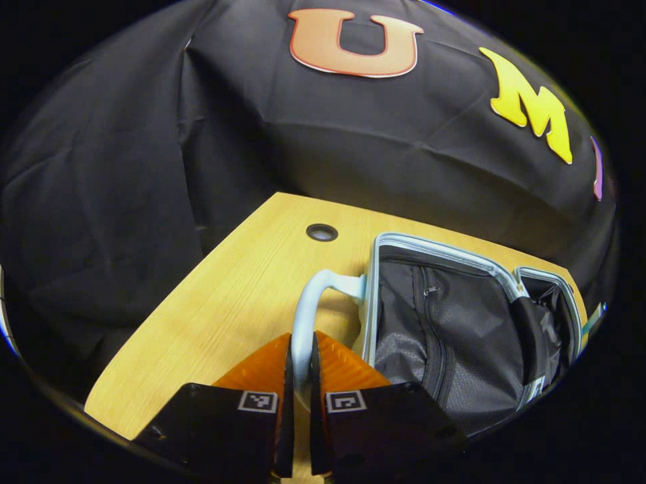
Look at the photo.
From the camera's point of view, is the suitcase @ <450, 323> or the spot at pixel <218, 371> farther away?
The suitcase @ <450, 323>.

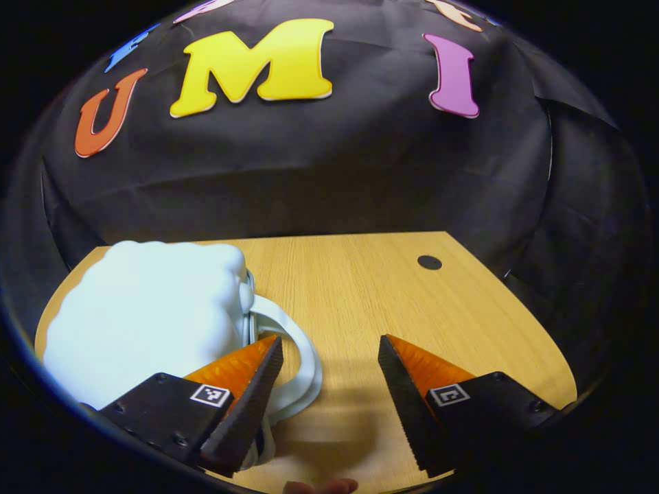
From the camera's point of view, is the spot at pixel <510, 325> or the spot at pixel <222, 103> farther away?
The spot at pixel <222, 103>.

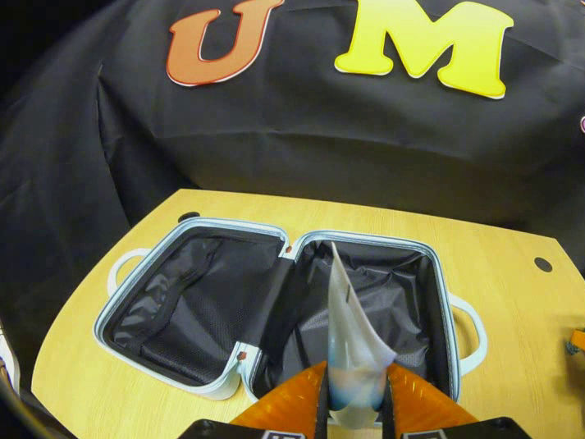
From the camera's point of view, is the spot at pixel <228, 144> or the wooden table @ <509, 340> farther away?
The spot at pixel <228, 144>.

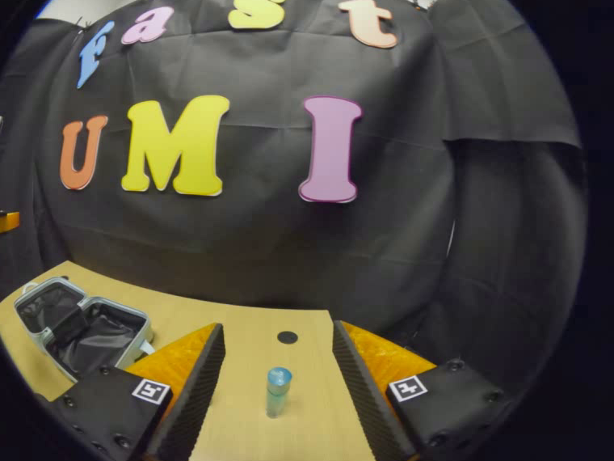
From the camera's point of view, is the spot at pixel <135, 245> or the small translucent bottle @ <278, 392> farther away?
The spot at pixel <135, 245>.

